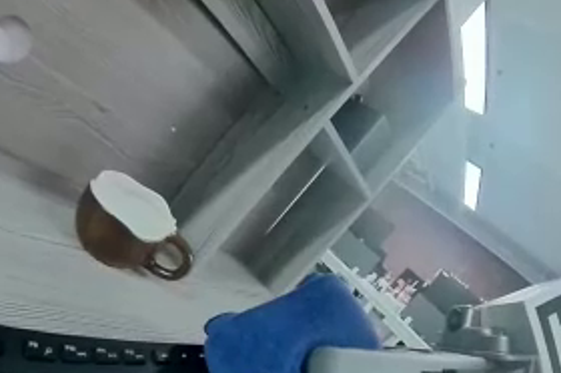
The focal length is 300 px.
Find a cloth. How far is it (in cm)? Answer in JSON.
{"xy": [269, 341], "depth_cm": 18.1}
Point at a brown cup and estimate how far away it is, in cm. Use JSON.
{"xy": [101, 231], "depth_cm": 26.2}
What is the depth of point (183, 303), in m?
0.34
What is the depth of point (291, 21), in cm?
31.9
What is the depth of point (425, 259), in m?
5.00
